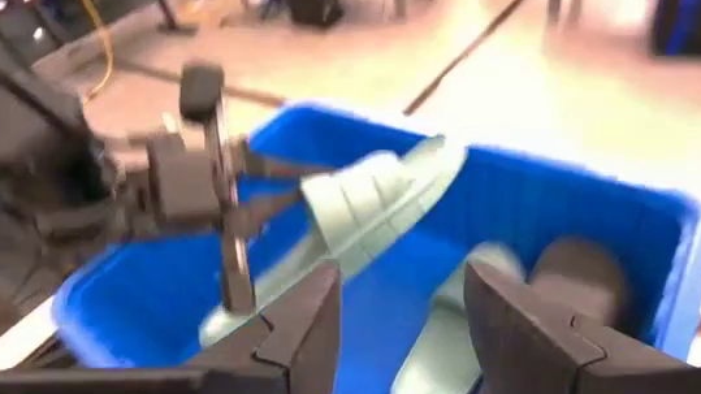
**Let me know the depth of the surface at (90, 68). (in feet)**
Approx. 14 feet

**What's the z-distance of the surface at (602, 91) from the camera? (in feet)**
Approx. 7 feet

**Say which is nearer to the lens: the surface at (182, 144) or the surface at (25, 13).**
The surface at (182, 144)

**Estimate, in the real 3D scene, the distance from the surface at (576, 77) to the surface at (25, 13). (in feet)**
Approx. 15 feet

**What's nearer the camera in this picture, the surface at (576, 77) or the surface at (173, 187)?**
The surface at (173, 187)

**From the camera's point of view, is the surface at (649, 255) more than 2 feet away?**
No

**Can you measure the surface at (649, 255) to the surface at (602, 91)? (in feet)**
Approx. 7 feet

